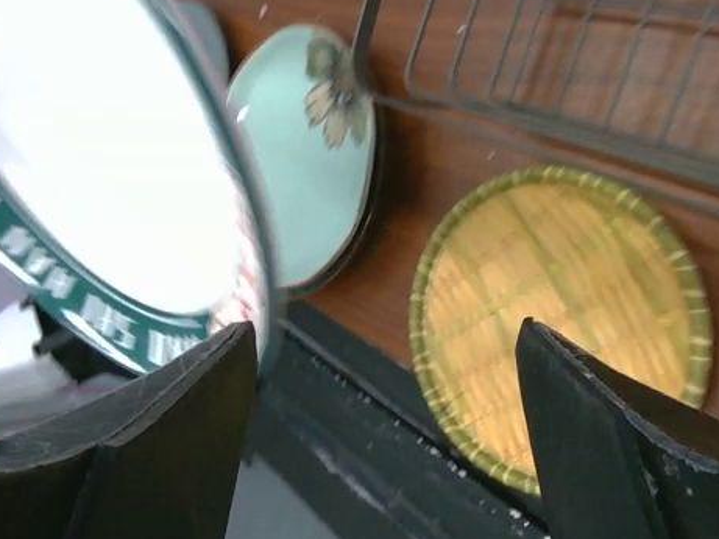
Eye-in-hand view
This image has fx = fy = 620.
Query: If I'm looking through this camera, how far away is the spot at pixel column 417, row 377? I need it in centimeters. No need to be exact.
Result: 42 centimeters.
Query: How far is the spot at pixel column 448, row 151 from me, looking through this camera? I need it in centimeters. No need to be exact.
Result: 40 centimeters.
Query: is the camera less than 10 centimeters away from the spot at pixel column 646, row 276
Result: No.
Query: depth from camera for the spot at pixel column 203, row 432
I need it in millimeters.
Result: 110 millimeters.
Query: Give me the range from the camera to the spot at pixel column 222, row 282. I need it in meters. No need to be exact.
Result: 0.19 meters.
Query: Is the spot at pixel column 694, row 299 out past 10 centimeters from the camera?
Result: Yes.
